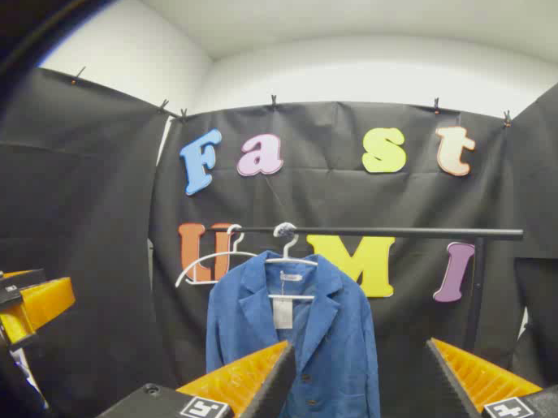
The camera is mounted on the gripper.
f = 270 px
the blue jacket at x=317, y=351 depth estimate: 539 millimetres
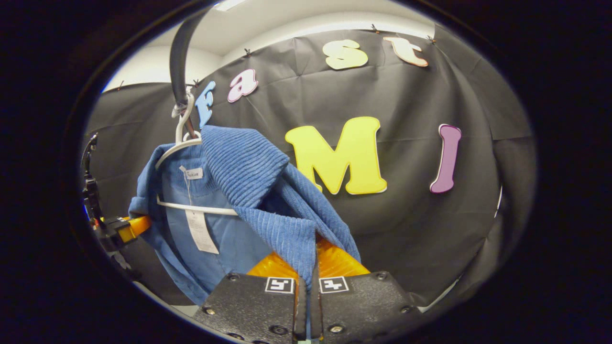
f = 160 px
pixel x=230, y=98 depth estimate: 669 millimetres
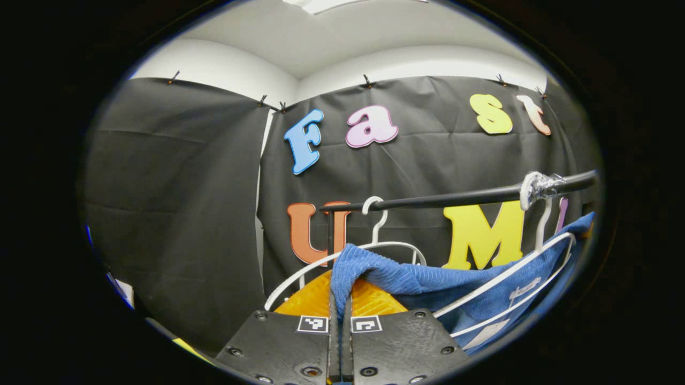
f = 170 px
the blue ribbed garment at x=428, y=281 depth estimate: 117 millimetres
